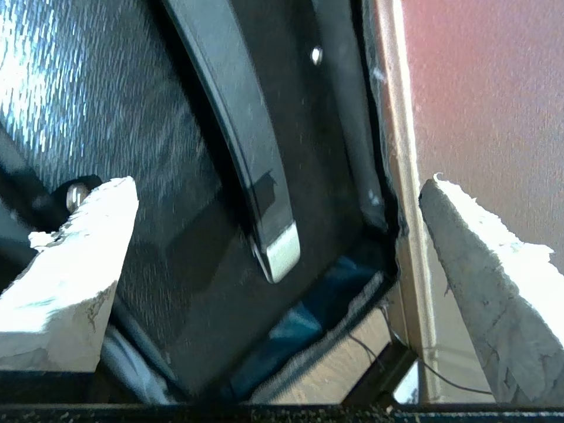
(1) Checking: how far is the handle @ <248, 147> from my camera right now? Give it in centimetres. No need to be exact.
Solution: 19cm.
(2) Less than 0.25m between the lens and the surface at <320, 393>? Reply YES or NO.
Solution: NO.
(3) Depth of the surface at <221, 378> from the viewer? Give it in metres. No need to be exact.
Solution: 0.22m.
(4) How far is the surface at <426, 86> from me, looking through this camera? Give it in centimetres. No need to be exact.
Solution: 43cm.
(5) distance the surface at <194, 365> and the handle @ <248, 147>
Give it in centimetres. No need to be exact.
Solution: 12cm.
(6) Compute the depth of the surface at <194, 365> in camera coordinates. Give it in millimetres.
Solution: 205mm.
